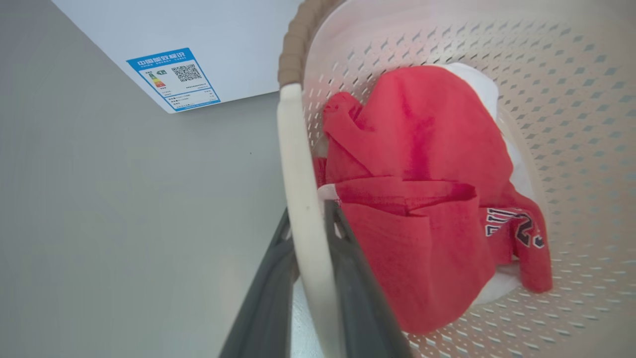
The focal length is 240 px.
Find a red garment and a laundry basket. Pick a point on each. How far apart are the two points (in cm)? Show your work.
Red garment: pixel (418, 168), depth ≈ 17.6 cm
Laundry basket: pixel (553, 47), depth ≈ 19.5 cm
Difference in the image plane ≈ 16.5 cm
Depth difference = 19.5 − 17.6 = 1.9 cm
Total distance = √(difference in the image plane² + depth difference²) = √(16.5² + 1.9²) = 16.6 cm
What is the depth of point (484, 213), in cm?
18.0
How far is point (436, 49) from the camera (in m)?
0.192
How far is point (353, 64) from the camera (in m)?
0.174
